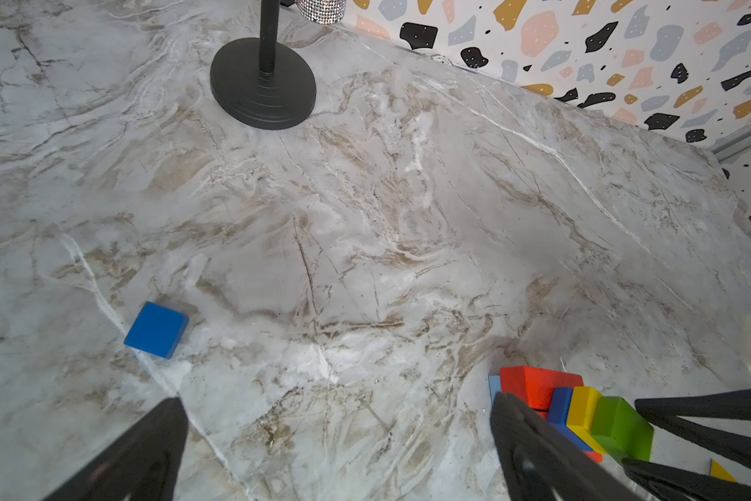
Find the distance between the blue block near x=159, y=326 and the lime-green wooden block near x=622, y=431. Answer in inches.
Roughly 12.7 inches.
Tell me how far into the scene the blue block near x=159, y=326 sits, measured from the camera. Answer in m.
Roughly 0.221 meters.
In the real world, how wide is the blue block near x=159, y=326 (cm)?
Roughly 3.3 centimeters.
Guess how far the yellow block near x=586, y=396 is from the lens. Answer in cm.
Roughly 22.6 centimeters.
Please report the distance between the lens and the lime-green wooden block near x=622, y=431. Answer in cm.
Roughly 20.4 centimeters.
